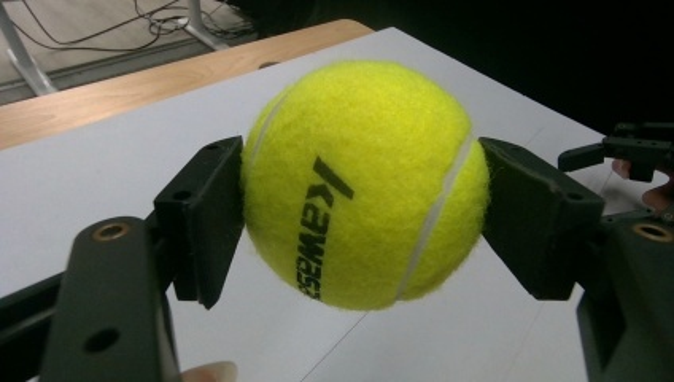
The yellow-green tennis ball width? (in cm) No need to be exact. 6
